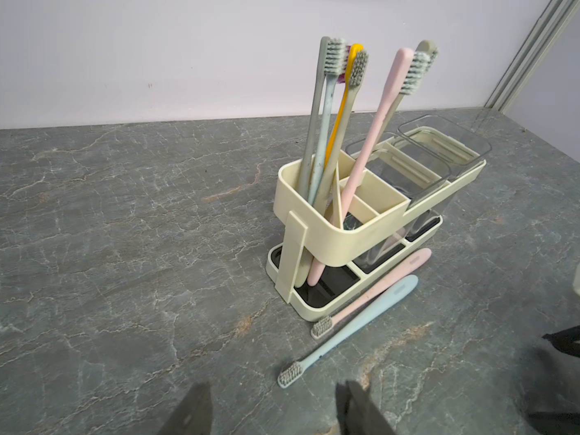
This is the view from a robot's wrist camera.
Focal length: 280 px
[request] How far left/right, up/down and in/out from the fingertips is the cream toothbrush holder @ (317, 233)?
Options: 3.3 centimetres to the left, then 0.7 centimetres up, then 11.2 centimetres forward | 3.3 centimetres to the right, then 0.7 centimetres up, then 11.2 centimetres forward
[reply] 3.3 centimetres to the right, then 0.7 centimetres up, then 11.2 centimetres forward
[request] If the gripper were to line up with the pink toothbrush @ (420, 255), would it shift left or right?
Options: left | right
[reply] right
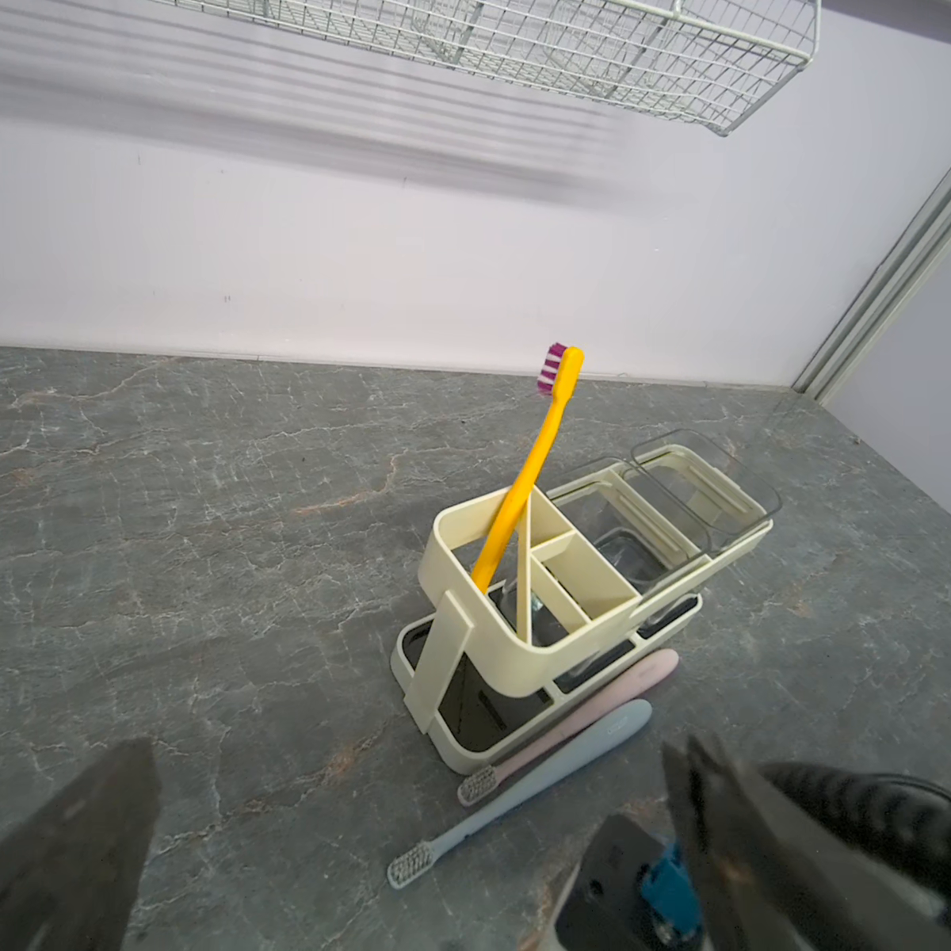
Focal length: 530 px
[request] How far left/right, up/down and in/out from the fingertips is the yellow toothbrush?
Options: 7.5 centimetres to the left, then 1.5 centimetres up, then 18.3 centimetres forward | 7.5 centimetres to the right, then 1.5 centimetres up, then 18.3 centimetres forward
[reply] 7.5 centimetres to the right, then 1.5 centimetres up, then 18.3 centimetres forward
